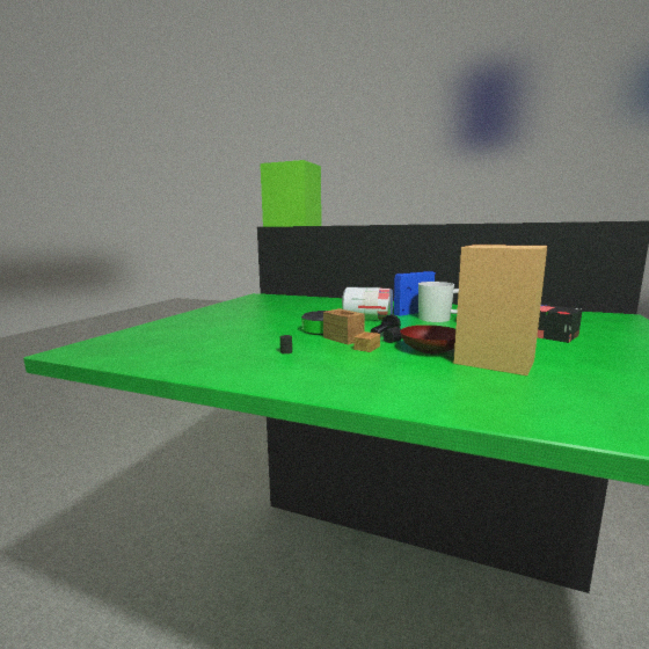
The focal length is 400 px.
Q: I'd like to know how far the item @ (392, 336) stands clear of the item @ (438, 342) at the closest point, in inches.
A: 0.7 inches.
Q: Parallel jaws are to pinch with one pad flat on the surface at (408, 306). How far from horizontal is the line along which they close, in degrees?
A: 1 deg.
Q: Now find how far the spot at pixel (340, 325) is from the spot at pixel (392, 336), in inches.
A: 3.9 inches.
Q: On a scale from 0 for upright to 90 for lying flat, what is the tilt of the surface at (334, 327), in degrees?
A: 0 deg.
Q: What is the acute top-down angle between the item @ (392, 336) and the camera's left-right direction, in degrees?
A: 42 deg.
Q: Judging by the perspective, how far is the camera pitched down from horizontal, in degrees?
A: 13 deg.
